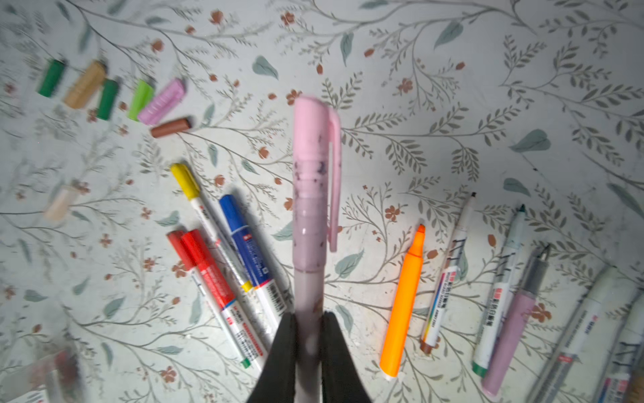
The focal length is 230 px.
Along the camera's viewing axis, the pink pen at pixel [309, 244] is 3.1 inches out.
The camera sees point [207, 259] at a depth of 8.5 inches.
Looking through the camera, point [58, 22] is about 10.9 inches away.
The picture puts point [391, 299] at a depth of 7.9 inches.
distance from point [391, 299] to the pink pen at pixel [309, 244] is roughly 6.3 inches
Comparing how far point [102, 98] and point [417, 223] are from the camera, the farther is point [102, 98].
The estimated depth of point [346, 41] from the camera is 8.9 inches.
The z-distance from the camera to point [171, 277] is 9.1 inches.
